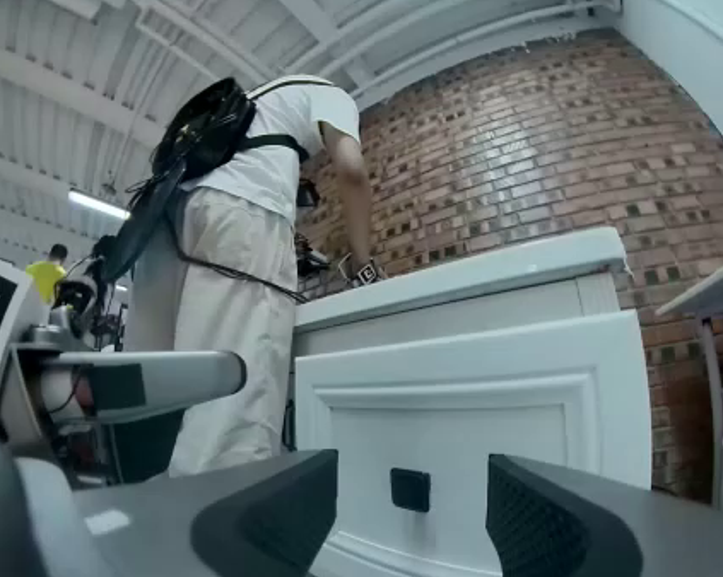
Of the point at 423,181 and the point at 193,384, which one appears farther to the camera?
the point at 423,181

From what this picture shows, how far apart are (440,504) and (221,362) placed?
0.537 feet

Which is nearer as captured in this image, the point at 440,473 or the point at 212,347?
the point at 440,473

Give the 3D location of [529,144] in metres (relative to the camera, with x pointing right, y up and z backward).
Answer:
(0.618, 0.591, -0.829)

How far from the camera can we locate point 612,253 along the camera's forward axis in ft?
0.75

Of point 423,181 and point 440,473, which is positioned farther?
point 423,181

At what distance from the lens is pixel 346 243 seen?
1352 millimetres

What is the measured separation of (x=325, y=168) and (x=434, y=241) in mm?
1137

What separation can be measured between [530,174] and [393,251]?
24.36 inches

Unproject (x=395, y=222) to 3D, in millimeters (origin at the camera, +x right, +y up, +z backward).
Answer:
(148, 298, -1155)

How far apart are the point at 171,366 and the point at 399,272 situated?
98.4 centimetres

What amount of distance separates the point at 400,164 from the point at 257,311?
1.07m

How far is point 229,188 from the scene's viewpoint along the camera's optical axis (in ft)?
1.75

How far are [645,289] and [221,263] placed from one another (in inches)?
41.08

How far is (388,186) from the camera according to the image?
4.130 feet

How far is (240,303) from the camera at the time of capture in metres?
0.49

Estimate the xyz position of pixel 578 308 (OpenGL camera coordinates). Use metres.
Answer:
(0.279, -0.017, -0.263)

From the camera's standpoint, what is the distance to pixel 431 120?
1220 mm

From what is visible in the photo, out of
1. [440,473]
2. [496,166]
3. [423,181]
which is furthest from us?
[423,181]

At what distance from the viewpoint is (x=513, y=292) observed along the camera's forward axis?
330 millimetres

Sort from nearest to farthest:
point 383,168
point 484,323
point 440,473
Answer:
point 440,473
point 484,323
point 383,168

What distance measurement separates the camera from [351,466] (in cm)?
18.5

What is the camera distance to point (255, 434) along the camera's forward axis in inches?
15.90
